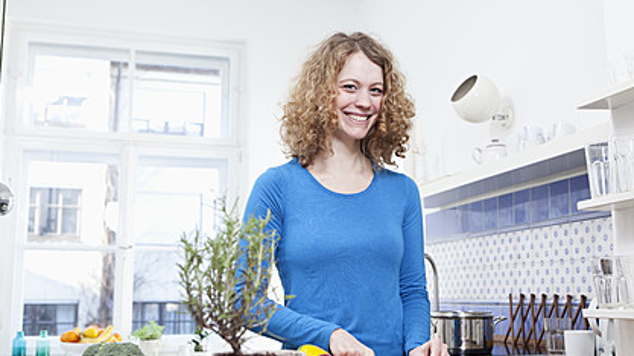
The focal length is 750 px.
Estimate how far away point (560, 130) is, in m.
2.545
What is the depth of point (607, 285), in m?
1.796
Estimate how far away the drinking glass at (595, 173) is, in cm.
185.0
